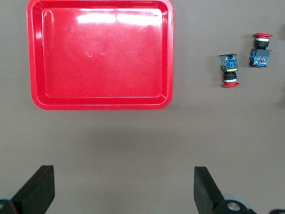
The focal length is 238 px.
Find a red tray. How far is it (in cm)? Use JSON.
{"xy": [101, 55], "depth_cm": 57.4}
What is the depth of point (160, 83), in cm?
58.7
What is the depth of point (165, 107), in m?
0.597
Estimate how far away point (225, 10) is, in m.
0.565
